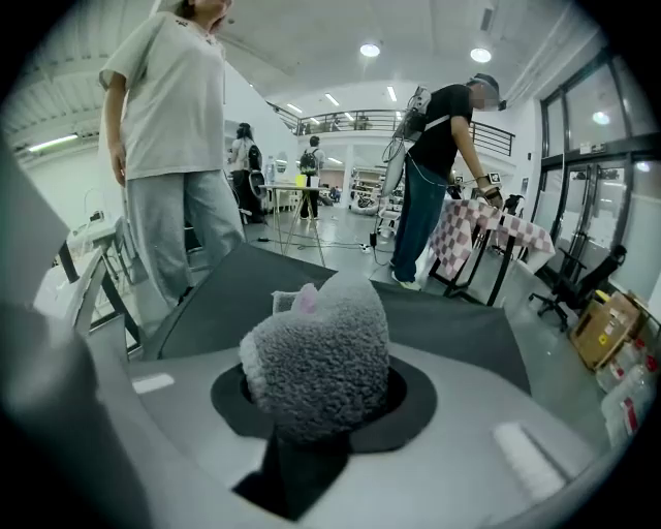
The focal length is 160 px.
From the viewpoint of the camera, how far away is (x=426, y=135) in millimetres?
725

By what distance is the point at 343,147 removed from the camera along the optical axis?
15.776ft

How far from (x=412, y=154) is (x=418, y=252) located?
67.0 cm

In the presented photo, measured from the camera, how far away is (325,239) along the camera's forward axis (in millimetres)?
2120

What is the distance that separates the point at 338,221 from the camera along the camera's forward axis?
323.0 cm

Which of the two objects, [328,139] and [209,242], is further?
[328,139]

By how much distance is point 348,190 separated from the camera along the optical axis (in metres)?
5.241

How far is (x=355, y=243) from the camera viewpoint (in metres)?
2.075

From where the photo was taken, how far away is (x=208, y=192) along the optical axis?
0.487 metres

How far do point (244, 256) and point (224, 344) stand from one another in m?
0.138

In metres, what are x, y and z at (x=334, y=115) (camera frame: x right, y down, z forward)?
(0.251, -5.310, 4.584)

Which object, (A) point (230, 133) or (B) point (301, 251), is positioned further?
(A) point (230, 133)

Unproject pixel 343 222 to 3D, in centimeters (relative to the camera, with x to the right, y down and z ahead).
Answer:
(33.5, -75.7, 321.5)

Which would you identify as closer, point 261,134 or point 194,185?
point 194,185

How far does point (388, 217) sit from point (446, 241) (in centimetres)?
167.1

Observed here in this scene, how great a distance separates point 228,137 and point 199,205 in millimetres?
2847

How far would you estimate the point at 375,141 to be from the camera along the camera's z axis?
4.163 metres

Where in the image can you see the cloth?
(319,356)
